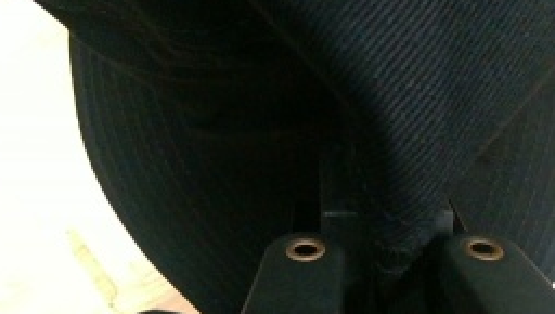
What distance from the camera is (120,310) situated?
304 millimetres

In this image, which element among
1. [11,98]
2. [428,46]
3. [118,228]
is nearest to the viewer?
[428,46]

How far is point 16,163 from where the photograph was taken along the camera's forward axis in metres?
0.335

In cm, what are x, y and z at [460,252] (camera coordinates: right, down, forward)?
(3.0, 1.5, 7.3)

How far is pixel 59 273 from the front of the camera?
0.314m

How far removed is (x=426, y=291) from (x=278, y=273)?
0.097ft

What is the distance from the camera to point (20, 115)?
343 millimetres

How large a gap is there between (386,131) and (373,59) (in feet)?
0.035

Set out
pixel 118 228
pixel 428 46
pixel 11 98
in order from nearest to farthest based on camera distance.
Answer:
pixel 428 46, pixel 118 228, pixel 11 98

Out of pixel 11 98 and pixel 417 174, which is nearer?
pixel 417 174

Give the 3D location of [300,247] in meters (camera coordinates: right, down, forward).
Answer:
(0.004, 0.015, 0.078)

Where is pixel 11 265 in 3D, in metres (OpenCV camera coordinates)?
(-0.170, 0.070, 0.319)

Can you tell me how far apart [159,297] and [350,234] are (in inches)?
9.71

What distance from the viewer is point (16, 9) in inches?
14.28

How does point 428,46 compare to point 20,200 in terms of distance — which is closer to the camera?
point 428,46

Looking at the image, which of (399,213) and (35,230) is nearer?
(399,213)

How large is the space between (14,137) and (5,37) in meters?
0.077

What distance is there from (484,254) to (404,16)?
40 mm

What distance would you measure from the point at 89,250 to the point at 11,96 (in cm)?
12.5

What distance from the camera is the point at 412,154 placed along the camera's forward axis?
0.230 feet

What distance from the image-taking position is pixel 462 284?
67mm

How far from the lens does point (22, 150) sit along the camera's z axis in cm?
33.7

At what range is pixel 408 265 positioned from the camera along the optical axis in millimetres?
81
